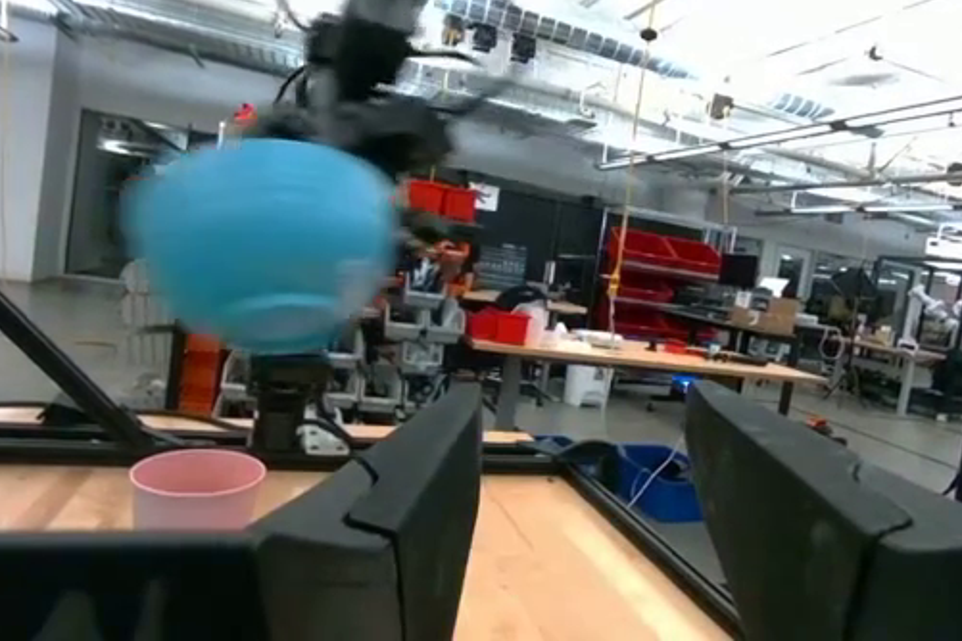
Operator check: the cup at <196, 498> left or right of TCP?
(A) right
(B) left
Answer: B
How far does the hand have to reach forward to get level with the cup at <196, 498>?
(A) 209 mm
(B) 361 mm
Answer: A
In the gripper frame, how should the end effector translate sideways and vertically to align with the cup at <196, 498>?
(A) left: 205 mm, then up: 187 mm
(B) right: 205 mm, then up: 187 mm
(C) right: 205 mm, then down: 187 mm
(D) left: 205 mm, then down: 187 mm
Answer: D
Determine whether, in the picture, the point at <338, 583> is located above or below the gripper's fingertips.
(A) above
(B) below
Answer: B
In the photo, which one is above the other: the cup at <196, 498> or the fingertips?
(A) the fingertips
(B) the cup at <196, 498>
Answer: A
